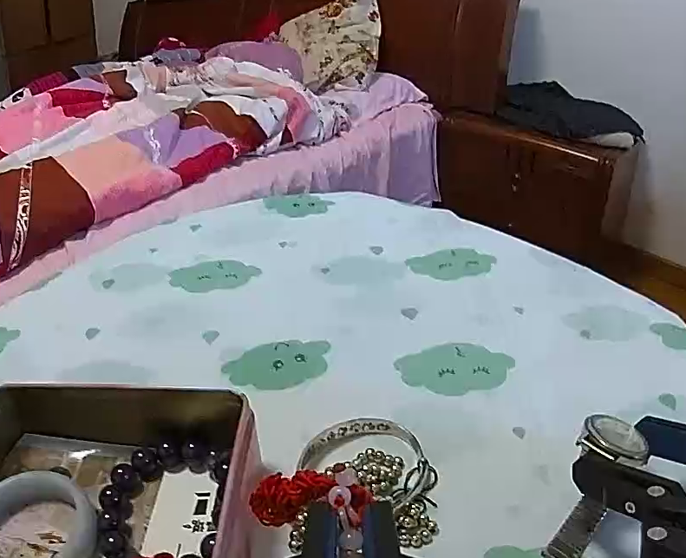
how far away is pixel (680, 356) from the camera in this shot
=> Depth: 31 cm.
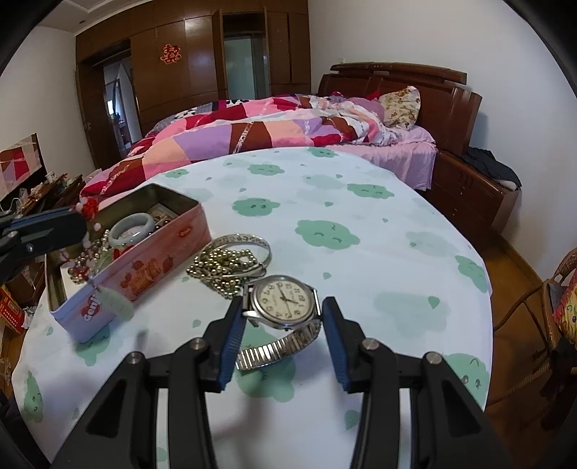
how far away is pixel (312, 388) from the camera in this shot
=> Depth: 12 cm.
